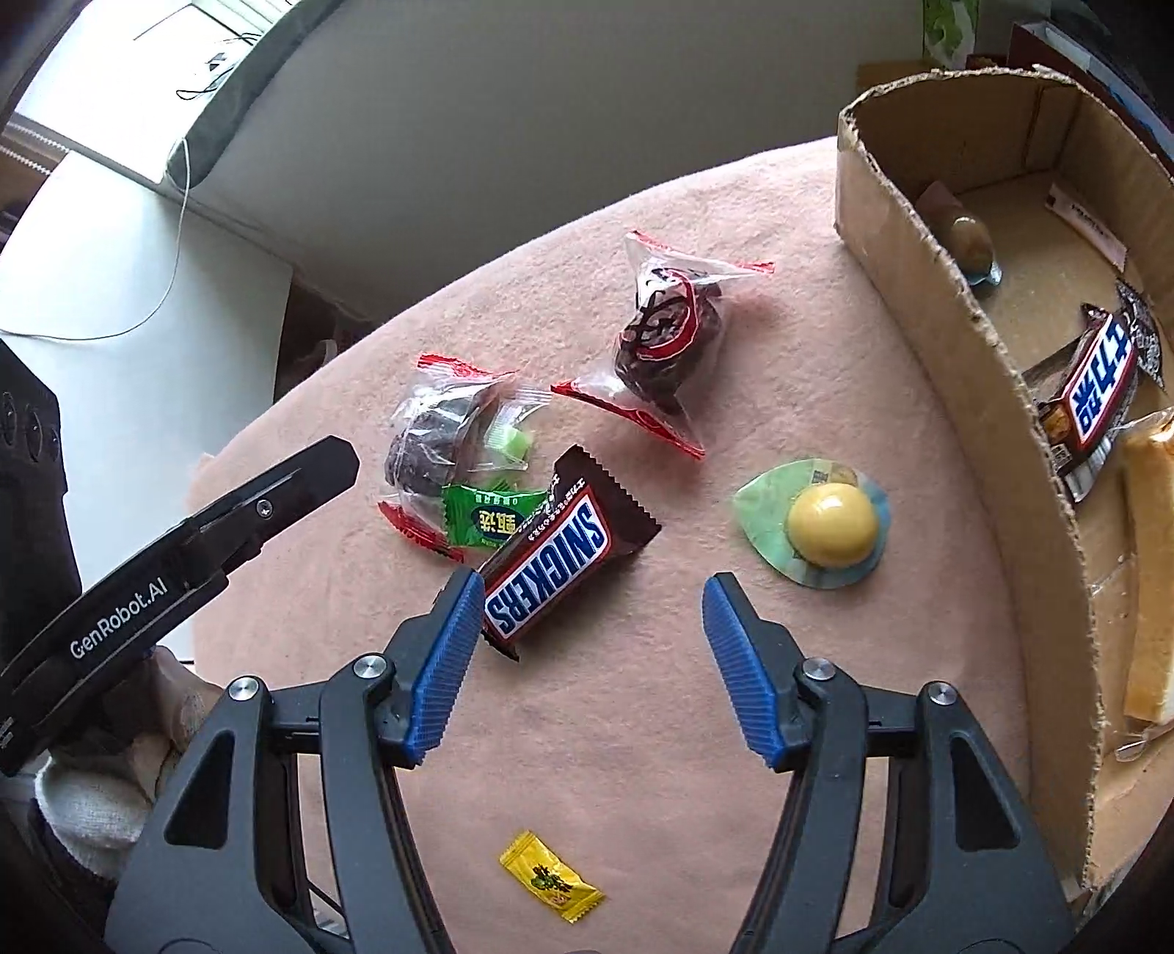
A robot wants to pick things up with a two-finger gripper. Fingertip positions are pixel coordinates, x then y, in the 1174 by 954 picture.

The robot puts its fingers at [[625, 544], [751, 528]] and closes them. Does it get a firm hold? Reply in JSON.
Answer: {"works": false, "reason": "misses"}

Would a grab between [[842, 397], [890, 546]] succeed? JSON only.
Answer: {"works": false, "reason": "slips"}

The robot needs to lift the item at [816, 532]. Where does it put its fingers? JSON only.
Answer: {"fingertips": [[802, 451], [851, 601]]}

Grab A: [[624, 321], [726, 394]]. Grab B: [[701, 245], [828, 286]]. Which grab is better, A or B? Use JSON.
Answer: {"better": "A", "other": "blocked"}

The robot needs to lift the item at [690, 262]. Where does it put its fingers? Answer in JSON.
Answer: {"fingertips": [[623, 318], [754, 358]]}

